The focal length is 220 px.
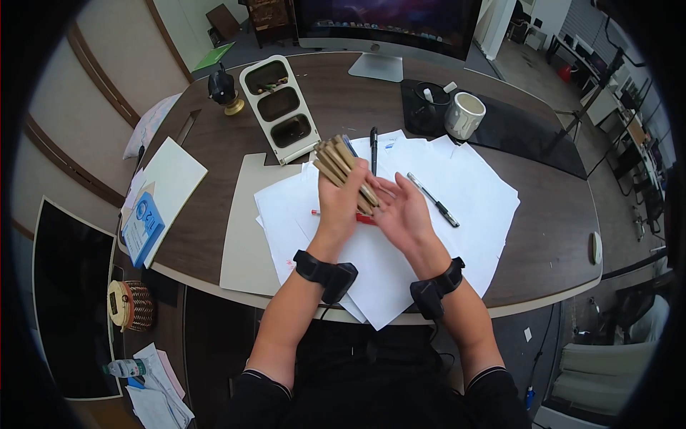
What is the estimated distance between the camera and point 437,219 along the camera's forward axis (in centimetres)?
40.6

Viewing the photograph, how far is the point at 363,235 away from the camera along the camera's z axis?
0.41m

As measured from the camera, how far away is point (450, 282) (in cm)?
28.3

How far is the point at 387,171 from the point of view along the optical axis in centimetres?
43.5

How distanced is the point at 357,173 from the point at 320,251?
0.12m

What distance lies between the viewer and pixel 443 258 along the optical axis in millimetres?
290

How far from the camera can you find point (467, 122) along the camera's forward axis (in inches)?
16.30

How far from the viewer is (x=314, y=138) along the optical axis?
17.83 inches

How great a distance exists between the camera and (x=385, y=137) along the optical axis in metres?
0.47

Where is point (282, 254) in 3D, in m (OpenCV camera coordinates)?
(-0.123, 0.071, 0.398)

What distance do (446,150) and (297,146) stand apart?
33.7cm

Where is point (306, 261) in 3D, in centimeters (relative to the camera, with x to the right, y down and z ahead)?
(-6.0, 6.6, 31.5)

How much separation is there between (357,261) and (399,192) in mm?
141

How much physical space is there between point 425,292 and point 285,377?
0.24m

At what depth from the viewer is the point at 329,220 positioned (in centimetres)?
30.2

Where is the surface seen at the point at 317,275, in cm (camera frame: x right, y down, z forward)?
(-4.4, 8.6, 31.2)

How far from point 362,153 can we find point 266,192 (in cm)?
22.1
